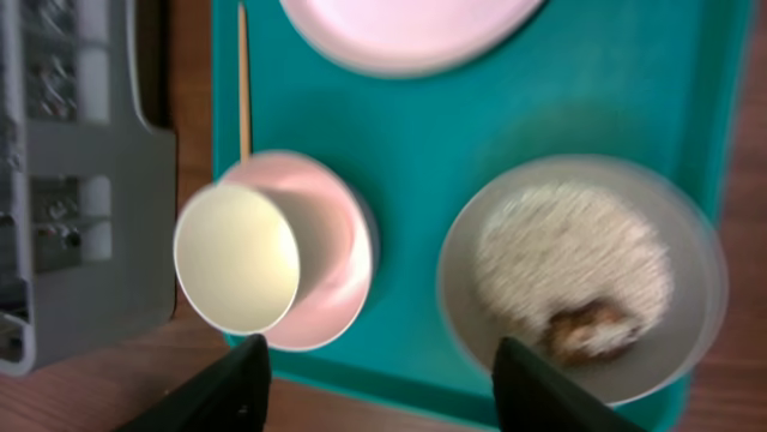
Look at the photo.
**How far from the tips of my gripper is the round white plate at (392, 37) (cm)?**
Close to 20.3 cm.

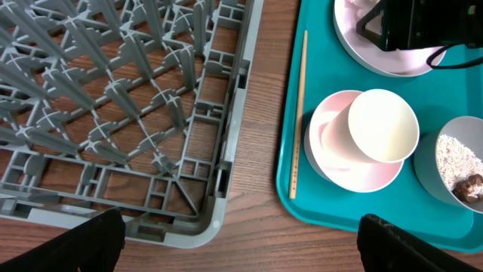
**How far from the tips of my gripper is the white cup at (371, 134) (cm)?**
Close to 19.4 cm.

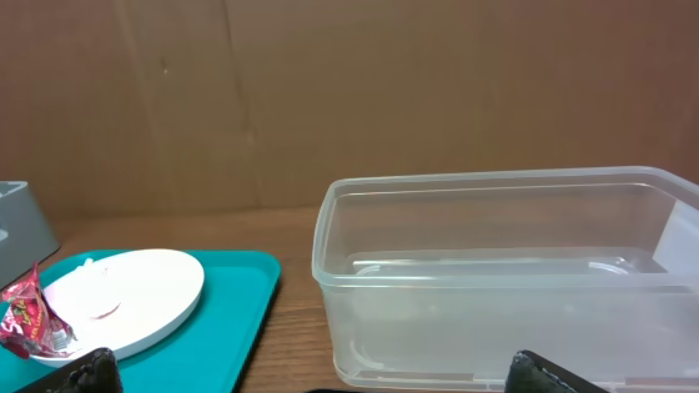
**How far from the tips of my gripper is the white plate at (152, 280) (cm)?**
Close to 41.8 cm.

